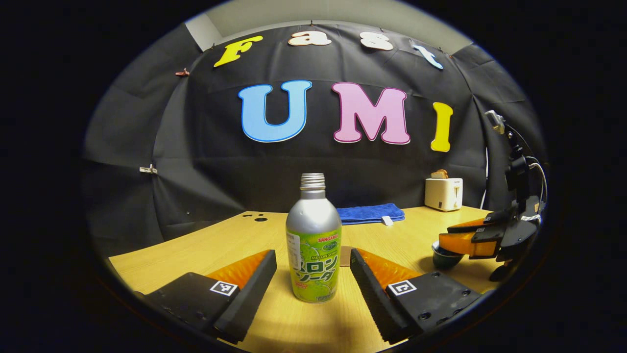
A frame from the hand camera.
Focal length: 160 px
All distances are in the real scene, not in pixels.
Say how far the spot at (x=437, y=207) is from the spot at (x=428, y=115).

0.516 m

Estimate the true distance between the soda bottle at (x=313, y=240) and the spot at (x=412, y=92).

0.861 m

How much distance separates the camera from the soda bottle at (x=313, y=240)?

0.144 m

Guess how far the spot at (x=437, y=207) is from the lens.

0.549 m

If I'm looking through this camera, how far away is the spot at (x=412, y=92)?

0.548 m

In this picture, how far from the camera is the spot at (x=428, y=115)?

0.560 m

